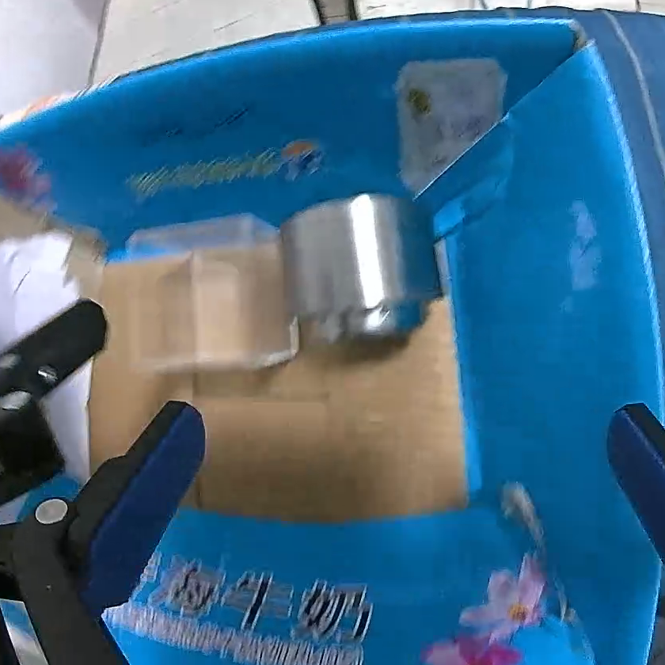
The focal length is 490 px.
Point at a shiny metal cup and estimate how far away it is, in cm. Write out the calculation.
Location: (361, 270)
Edges: (285, 279), (435, 258)
Size in pixels = sqrt((435 - 285)^2 + (279 - 258)^2) = 151 px
Real size ≈ 6.3 cm
Distance from the camera = focal length * real size / size in pixels = 490 * 6.3 / 151 = 20.4 cm
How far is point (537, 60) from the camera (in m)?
0.155
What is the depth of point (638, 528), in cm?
12.3
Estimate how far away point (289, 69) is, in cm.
16.2
